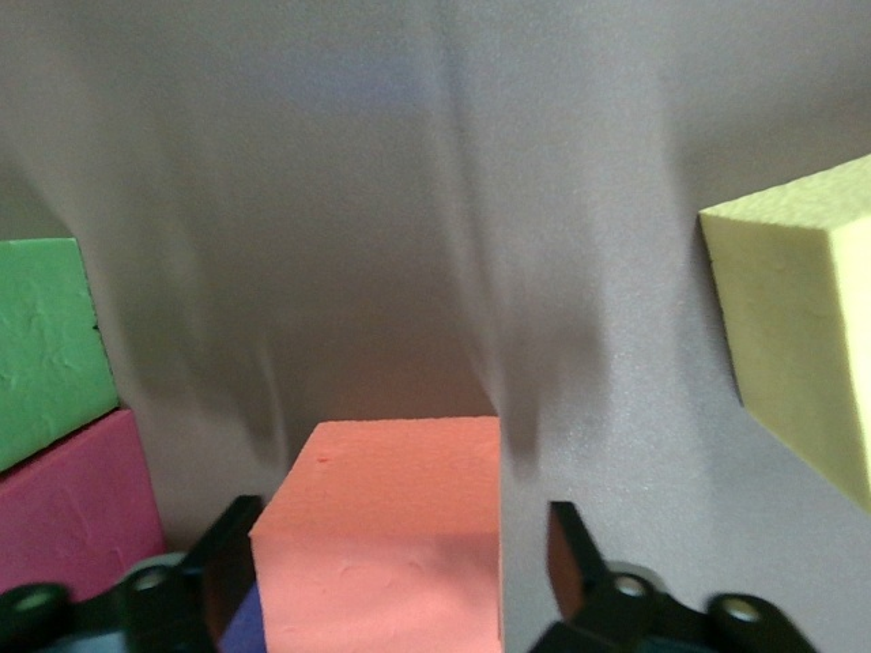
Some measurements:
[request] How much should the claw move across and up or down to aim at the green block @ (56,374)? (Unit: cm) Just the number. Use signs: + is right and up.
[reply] (-10.4, +5.0)
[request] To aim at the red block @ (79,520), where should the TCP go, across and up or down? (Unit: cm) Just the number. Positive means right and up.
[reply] (-9.9, +0.6)
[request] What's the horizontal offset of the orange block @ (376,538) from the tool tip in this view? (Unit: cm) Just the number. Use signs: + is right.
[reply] -0.3
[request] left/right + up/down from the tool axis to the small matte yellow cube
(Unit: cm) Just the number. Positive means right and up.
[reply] (+7.9, +8.5)
